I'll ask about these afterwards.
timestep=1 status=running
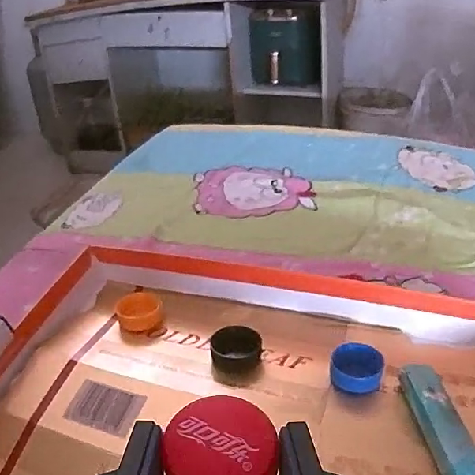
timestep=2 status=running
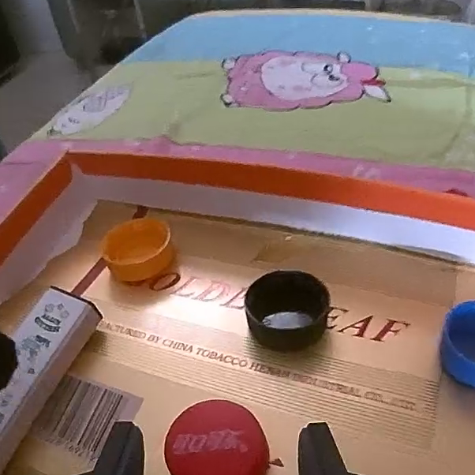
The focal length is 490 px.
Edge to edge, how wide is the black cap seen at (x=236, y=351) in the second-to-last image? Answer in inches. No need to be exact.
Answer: 1 inch
